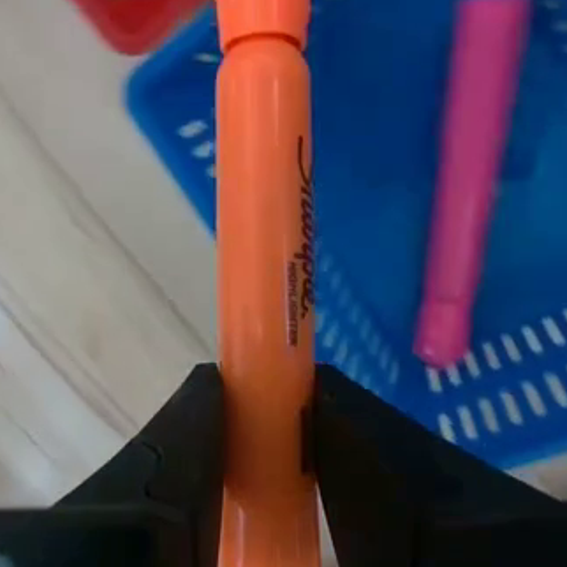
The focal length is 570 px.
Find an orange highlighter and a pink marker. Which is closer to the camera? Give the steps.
Orange highlighter: pixel (266, 231), depth ≈ 9.1 cm
Pink marker: pixel (493, 16), depth ≈ 15.5 cm
Comparison: 9.1 < 15.5
Answer: orange highlighter
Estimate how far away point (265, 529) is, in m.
0.091
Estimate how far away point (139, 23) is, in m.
0.144
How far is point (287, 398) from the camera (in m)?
0.092
